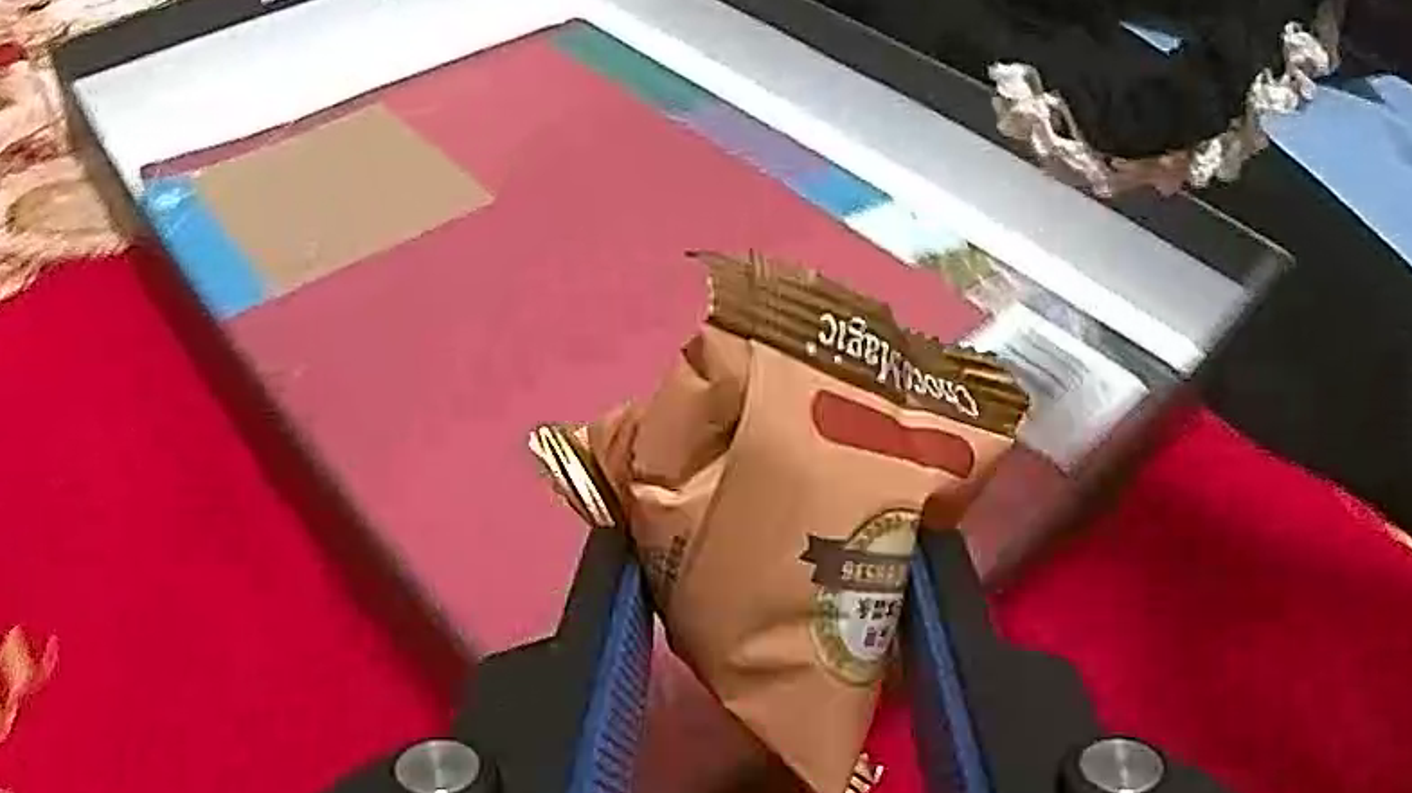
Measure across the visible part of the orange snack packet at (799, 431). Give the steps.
Real size ~ 4.4 cm
Edge pixels: (691, 670), (861, 295)
Size in pixels = sqrt((861 - 691)**2 + (670 - 295)**2) = 412 px
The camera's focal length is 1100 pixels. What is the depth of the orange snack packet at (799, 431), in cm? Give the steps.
Distance from the camera = focal length * real size / size in pixels = 1100 * 4.4 / 412 = 11.7 cm
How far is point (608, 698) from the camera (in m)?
0.09
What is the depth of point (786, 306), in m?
0.11
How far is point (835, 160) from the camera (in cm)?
33.6
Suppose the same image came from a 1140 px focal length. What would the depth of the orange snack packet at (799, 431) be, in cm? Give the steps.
Distance from the camera = focal length * real size / size in pixels = 1140 * 4.4 / 412 = 12.2 cm
